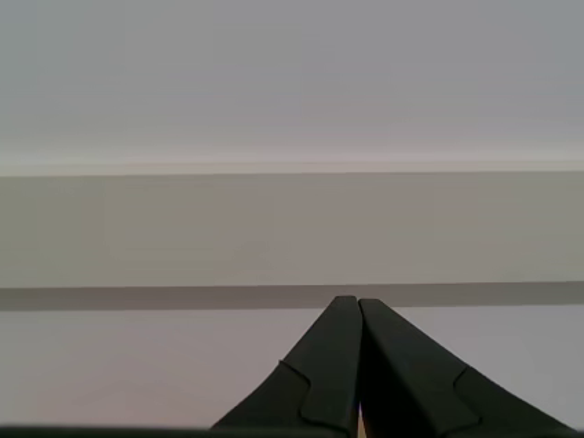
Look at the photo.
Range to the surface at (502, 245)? Roughly 41.3 centimeters from the viewpoint.
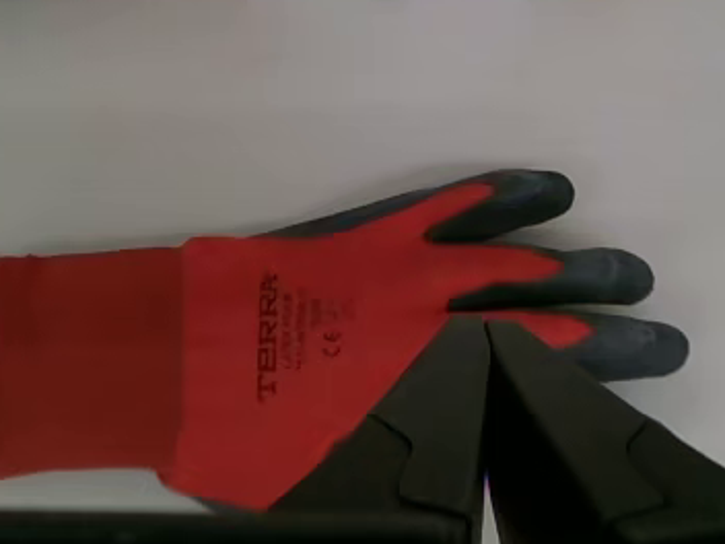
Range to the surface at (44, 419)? Roughly 27.4 centimeters from the viewpoint.
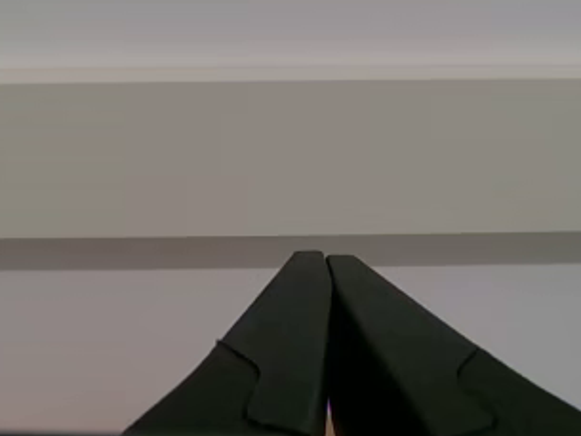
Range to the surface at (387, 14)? Roughly 39.6 centimeters from the viewpoint.
